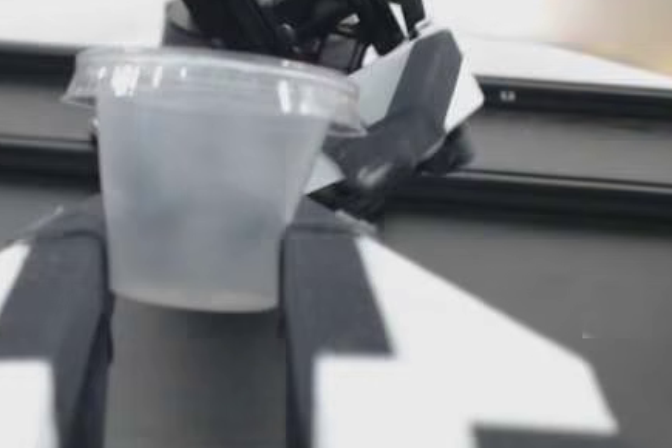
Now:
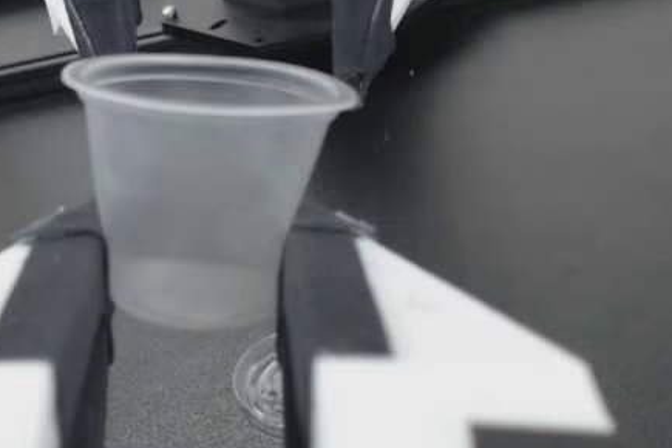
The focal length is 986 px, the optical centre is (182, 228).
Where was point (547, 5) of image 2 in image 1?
[445, 219]
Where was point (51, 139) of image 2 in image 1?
out of view
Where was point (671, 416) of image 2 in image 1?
out of view
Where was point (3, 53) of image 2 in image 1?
out of view
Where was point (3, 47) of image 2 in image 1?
out of view
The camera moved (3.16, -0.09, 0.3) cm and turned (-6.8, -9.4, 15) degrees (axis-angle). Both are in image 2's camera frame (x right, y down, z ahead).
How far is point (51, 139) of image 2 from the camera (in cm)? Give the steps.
Same point in image 1: out of view, so can't triangulate
Depth by eye: about 58.3 cm
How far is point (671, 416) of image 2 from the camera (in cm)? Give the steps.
Same point in image 1: out of view, so can't triangulate
Depth by eye: about 32.1 cm
